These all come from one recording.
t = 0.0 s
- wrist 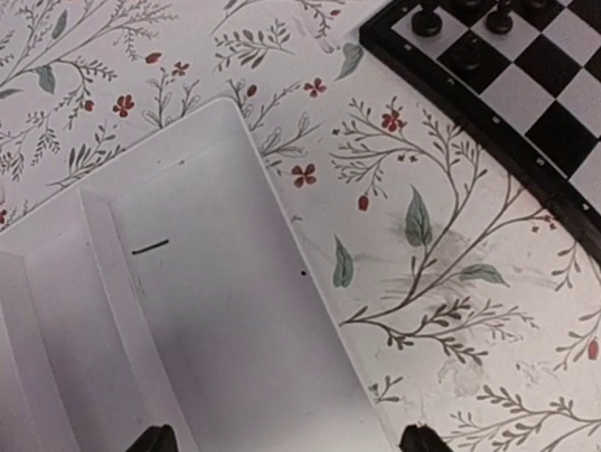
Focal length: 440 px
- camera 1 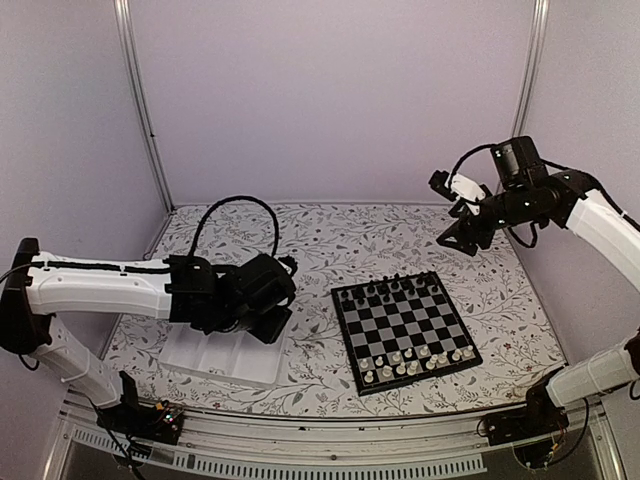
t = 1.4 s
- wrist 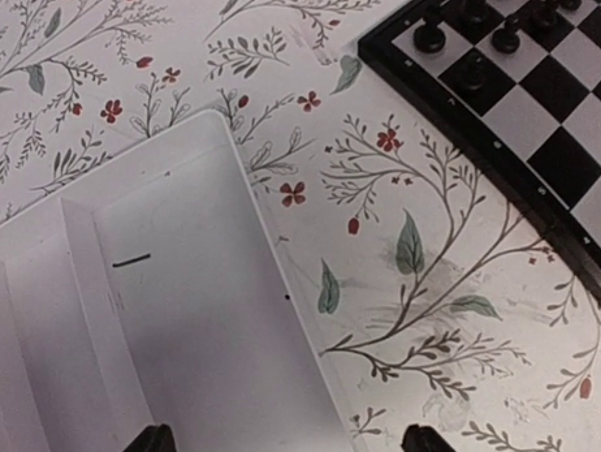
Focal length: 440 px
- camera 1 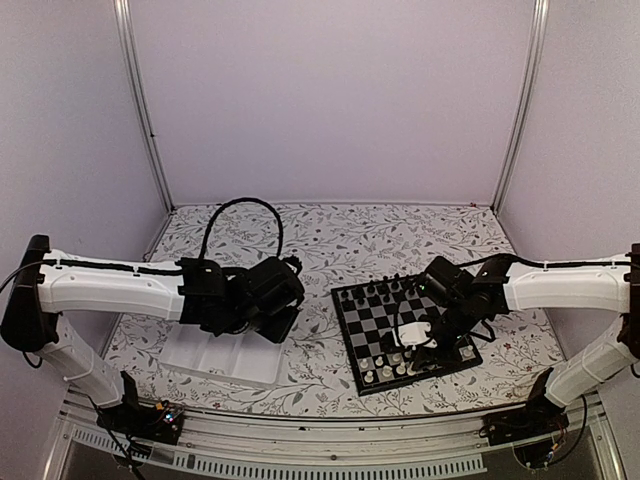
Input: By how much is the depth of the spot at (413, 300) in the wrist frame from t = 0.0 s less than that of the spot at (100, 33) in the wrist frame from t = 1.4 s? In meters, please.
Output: 0.067 meters.
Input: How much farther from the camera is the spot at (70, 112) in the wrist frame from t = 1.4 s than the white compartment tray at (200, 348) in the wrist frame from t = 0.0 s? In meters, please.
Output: 0.042 meters.
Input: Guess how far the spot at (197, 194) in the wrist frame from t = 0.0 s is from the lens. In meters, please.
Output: ~0.248 meters.
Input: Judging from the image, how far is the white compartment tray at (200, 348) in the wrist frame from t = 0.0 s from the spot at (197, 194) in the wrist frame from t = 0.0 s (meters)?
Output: ~0.086 meters.
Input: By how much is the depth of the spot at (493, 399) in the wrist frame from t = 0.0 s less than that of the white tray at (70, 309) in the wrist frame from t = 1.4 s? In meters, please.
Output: 0.037 meters.
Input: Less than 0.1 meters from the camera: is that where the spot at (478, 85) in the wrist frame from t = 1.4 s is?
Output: No.
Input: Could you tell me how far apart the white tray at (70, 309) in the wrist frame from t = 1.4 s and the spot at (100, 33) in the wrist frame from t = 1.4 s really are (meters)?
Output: ~0.198 meters.
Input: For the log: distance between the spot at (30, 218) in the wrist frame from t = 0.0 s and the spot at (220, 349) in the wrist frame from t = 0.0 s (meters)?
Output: ~0.140 meters.
